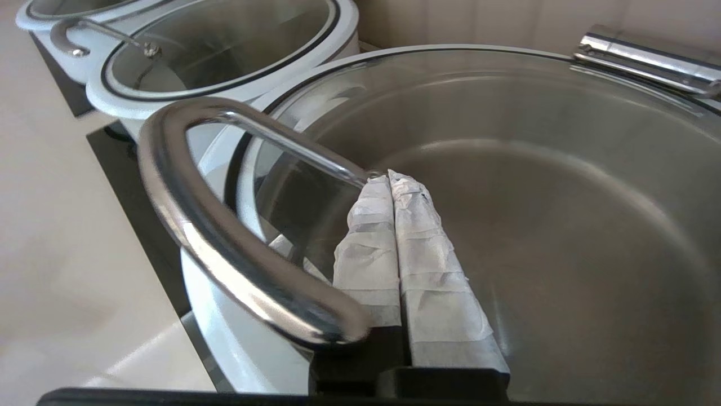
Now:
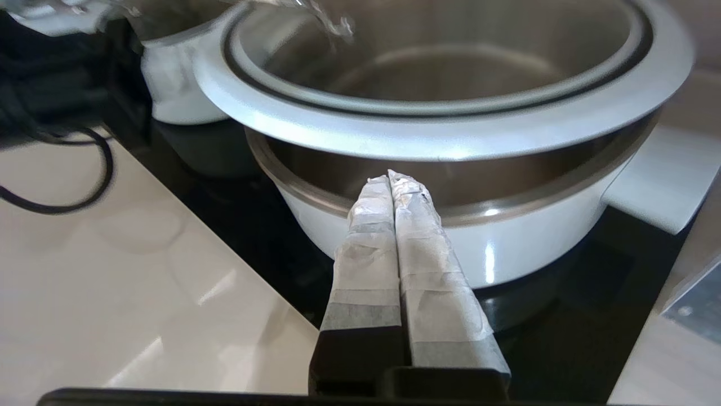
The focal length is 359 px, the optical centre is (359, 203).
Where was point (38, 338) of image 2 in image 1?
out of view
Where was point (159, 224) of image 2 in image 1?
[130, 317]
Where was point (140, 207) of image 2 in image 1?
[114, 286]
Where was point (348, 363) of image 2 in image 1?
on the gripper
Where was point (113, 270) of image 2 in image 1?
[60, 376]
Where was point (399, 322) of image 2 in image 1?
on the gripper
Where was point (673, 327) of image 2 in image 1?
out of view
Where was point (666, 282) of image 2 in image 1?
out of view
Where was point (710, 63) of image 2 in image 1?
out of view
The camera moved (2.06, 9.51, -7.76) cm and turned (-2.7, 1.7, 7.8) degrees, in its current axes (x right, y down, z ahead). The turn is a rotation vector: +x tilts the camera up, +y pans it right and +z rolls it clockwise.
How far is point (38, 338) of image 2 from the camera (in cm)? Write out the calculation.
Same point in image 1: out of view, so can't triangulate
Estimated depth ≈ 34.5 cm
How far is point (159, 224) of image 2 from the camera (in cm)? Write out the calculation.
Same point in image 1: (130, 317)
Lens distortion: small
With the camera's turn undone = (130, 317) rotated by (2.7, -1.7, -7.8) degrees = (135, 331)
Disparity in y = 331 - 224 = 107 px
Pixels from centre = 331 - 203 = 128 px
Depth = (focal length · move down - pixels from centre · move ahead) / disparity = (359 · 9.51 - 128 · (-7.76)) / 107 = (3414.09 - (-993.28)) / 107 = 4407.37 / 107 = 41.2 cm
